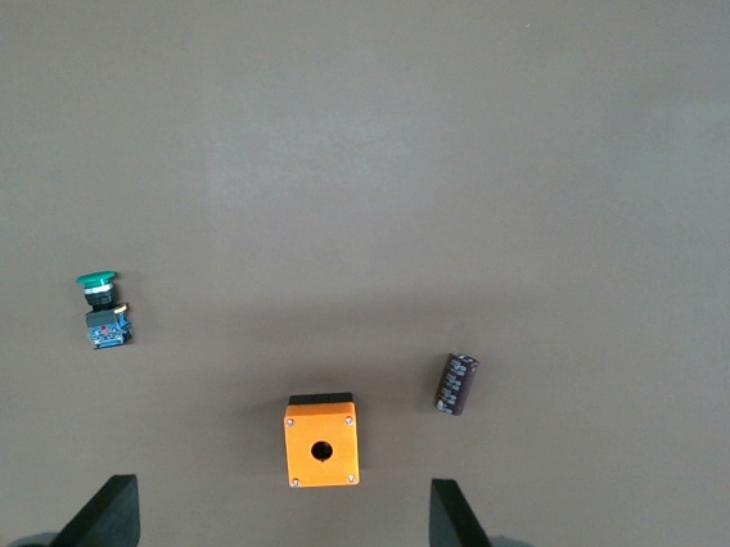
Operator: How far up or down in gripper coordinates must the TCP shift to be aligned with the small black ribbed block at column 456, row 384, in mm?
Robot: down by 60 millimeters
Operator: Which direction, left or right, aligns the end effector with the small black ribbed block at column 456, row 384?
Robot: right
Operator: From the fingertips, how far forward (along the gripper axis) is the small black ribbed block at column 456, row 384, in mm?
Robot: 351 millimeters
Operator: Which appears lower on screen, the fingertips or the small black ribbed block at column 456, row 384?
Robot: the fingertips
